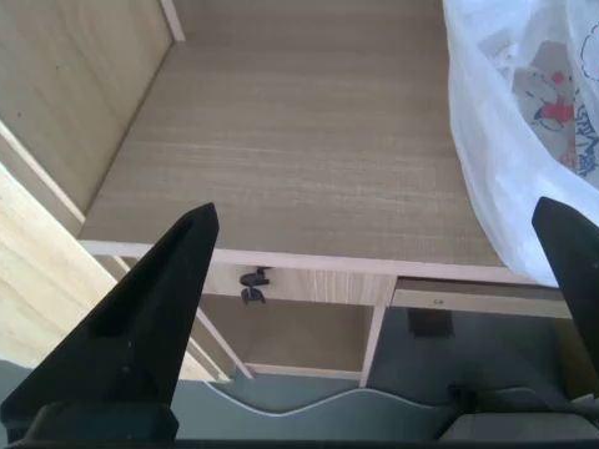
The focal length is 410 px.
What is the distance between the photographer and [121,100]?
470mm

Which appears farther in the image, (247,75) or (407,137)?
(247,75)

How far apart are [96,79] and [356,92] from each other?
0.906ft

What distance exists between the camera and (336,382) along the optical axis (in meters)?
0.96

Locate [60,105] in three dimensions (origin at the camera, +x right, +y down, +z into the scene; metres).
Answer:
(-0.209, -0.104, 0.382)

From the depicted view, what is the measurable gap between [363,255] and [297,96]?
0.747 ft

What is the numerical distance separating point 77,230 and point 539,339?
3.313 ft

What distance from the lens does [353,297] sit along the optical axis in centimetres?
47.9

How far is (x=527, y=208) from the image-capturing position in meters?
0.30

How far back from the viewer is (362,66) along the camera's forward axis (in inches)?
20.76

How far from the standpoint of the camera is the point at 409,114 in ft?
1.56

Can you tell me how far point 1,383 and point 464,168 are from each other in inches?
46.69

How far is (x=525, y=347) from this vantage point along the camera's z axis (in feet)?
3.16

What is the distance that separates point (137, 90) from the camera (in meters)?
0.50

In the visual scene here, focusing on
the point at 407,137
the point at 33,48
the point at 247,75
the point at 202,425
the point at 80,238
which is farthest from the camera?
the point at 202,425

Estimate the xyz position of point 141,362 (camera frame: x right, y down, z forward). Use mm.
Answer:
(-31, 27, 83)

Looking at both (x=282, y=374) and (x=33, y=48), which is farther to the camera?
(x=282, y=374)

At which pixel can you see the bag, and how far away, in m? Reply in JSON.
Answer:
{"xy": [562, 112], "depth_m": 0.456}
